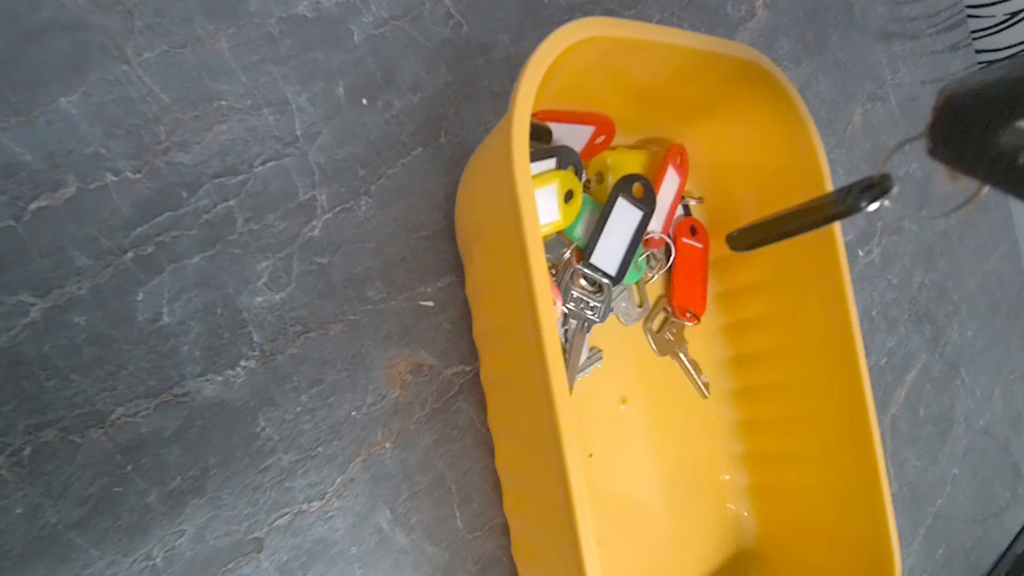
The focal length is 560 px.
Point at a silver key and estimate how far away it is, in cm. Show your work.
Position in the image: (667, 332)
Edges: (649, 312), (709, 390)
Span in pixels = sqrt((709 - 649)**2 + (390 - 312)**2) = 98 px
True span ~ 5.0 cm
Distance = focal length * true span / span in pixels = 560 * 5.0 / 98 = 28.6 cm
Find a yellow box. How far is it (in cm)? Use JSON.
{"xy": [700, 519], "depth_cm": 26.6}
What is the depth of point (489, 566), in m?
0.209
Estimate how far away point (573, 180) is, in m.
0.223
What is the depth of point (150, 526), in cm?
15.7
